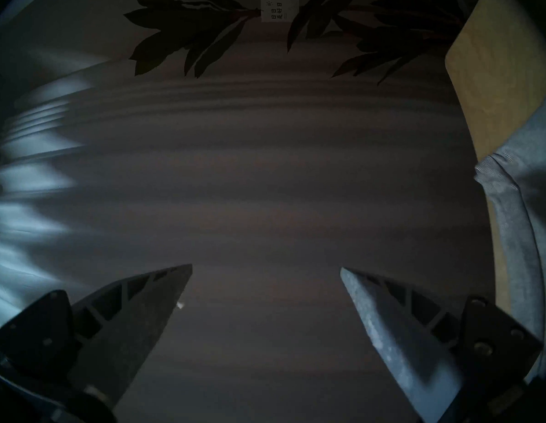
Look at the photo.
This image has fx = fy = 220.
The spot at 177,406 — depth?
Approximately 0.624 meters.
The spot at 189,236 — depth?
Approximately 0.742 meters.
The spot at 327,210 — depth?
Approximately 0.740 meters.
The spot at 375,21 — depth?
Approximately 0.639 meters.
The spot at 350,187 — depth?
Approximately 0.754 meters.
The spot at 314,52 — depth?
Approximately 0.895 meters.
